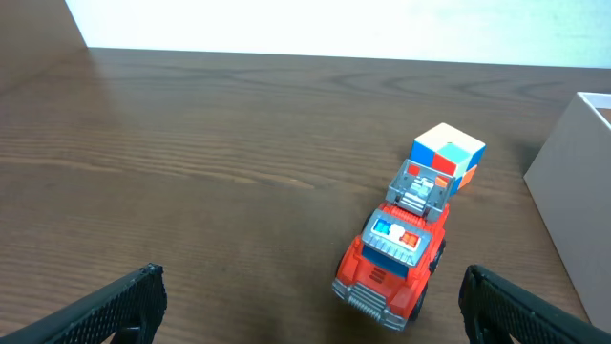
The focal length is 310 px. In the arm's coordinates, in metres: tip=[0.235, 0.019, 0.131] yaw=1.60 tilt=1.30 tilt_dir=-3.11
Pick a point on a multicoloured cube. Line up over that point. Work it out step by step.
Multicoloured cube: at (446, 149)
Going straight down, the gripper lands: below the image
Error right in the image ≈ 0.132 m
Error up in the image ≈ 0.186 m
Image right, in the arm's axes = (cos(yaw), sin(yaw)) = (cos(1.60), sin(1.60)) = (-0.029, 1.000)
Image up, in the arm's axes = (-sin(yaw), cos(yaw)) = (-1.000, -0.029)
Move = error right · image right + error up · image up = 0.132 · (-0.029, 1.000) + 0.186 · (-1.000, -0.029) = (-0.190, 0.127) m
Target = tip + move = (0.235, 0.019) + (-0.190, 0.127) = (0.045, 0.146) m
Length of the move = √((-0.190)² + 0.127²) = 0.229 m
Lined up before moving (within 0.02 m)? 0.229 ≥ 0.02, so no
